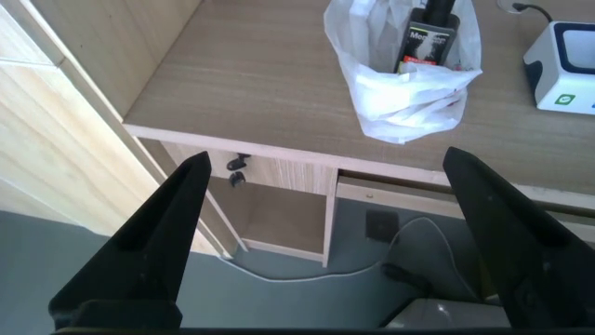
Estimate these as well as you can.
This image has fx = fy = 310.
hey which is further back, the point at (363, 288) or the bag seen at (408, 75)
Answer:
The point at (363, 288)
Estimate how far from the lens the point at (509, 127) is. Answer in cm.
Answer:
~40 centimeters
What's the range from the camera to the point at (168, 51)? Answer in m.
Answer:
~0.50 meters
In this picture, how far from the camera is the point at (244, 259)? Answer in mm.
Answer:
~997 millimeters
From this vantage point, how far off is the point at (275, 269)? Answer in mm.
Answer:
~975 millimeters
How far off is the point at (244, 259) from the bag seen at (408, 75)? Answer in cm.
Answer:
~83 centimeters
